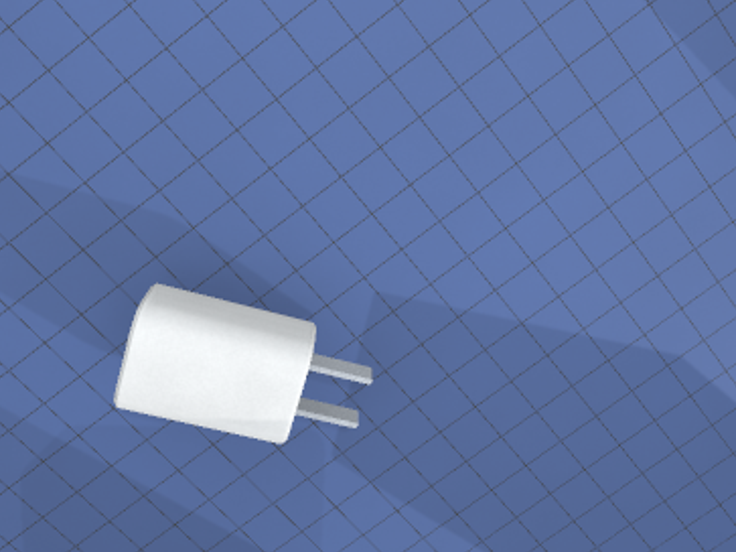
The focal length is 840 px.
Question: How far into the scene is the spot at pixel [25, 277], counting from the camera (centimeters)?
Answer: 21.8

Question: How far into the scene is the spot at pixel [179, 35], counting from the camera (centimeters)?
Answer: 19.7

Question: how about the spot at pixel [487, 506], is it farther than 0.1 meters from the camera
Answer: yes

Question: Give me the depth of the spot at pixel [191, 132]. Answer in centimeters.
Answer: 20.5

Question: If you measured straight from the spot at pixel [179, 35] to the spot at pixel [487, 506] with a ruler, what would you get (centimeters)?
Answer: 15.1

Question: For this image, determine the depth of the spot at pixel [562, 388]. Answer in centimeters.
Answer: 23.1

